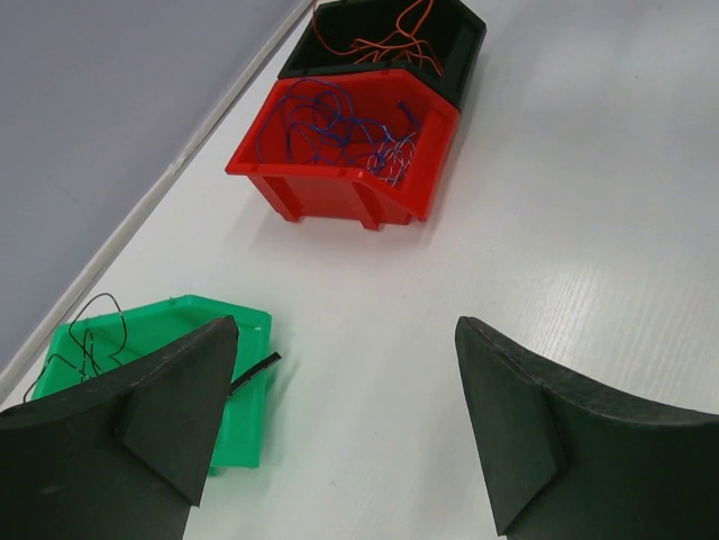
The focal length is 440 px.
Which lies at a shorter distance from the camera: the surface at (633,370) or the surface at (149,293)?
The surface at (633,370) is in front.
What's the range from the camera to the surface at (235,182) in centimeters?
About 50.9 cm.
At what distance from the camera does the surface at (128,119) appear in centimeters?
Estimated at 52.9 cm.
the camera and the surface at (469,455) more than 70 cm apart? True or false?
False
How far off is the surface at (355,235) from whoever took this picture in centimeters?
Depth: 40.8 cm.
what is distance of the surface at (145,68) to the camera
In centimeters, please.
Depth: 52.7 cm.
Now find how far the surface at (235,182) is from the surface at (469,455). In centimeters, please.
Best guess: 38.4 cm.
